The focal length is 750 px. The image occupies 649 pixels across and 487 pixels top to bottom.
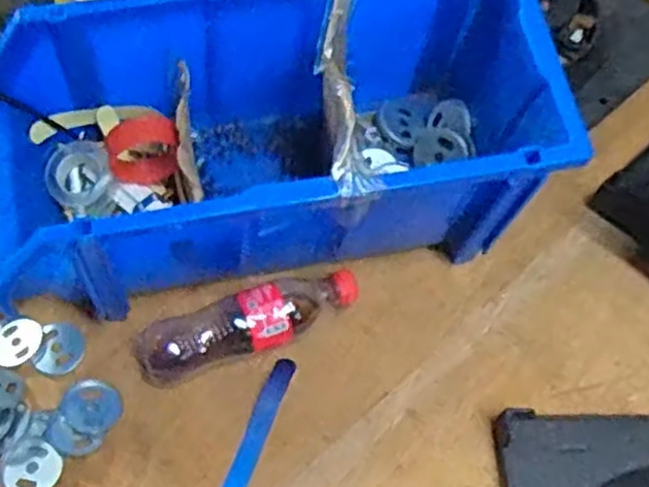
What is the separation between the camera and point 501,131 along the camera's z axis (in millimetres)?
670

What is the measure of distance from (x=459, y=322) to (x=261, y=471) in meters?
0.222

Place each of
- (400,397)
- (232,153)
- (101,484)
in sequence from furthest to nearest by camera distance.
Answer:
1. (232,153)
2. (400,397)
3. (101,484)

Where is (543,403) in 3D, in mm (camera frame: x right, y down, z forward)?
(179, 136, 647)

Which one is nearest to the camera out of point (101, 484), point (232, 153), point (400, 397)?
point (101, 484)

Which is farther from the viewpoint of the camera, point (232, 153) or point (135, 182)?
point (232, 153)

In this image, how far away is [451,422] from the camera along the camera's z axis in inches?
24.81

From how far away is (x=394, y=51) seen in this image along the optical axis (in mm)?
714

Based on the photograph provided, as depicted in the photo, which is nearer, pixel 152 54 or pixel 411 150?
pixel 152 54

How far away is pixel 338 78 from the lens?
0.567 m

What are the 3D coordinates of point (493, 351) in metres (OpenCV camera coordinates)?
(0.143, 0.095, 0.669)

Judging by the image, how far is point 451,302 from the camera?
0.693m

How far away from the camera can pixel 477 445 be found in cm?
62.1

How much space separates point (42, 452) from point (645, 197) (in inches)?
21.85

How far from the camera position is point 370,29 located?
68.4 centimetres

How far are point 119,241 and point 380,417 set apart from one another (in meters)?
0.261

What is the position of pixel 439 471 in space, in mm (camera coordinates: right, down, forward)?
(91, 185, 608)

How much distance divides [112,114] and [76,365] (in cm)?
22.5

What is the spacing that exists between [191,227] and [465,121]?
28.1 cm

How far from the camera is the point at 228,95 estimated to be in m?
0.700

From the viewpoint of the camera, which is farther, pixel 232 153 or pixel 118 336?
pixel 232 153

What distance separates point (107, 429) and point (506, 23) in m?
0.453

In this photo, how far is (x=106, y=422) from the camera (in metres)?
0.601
